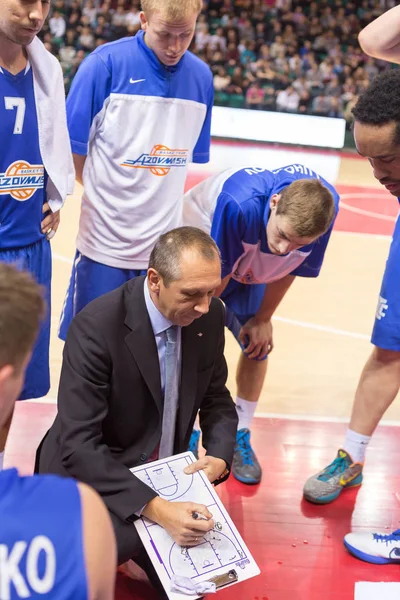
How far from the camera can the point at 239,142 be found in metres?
16.1

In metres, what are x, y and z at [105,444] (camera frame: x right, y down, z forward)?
(-0.34, 0.53, 2.85)

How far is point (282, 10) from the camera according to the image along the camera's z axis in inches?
874

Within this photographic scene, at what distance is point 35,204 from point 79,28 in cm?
1802

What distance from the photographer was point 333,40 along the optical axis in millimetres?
21531

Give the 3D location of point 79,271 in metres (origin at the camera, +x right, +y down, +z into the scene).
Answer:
(-0.59, -0.14, 3.80)

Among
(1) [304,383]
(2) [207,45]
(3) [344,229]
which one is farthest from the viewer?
(2) [207,45]

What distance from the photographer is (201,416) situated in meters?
3.14

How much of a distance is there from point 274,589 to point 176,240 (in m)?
1.48

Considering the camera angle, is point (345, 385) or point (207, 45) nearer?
point (345, 385)

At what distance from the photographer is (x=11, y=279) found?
138cm

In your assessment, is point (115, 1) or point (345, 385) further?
point (115, 1)

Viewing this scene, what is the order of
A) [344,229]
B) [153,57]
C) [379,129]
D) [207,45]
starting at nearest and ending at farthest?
[379,129] < [153,57] < [344,229] < [207,45]

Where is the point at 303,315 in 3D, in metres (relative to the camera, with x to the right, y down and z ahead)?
(0.85, 0.13, 6.43)

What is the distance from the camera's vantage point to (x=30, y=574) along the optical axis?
1307 millimetres

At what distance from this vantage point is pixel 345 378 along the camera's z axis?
5293 millimetres

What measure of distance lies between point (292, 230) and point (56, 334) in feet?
9.01

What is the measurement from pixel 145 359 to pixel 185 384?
0.20 meters

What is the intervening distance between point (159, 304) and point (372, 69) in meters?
19.0

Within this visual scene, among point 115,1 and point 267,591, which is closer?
point 267,591

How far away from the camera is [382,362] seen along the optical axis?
3.83 m

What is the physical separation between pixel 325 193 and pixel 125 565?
1754 millimetres

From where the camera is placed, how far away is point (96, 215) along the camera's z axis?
3707 mm
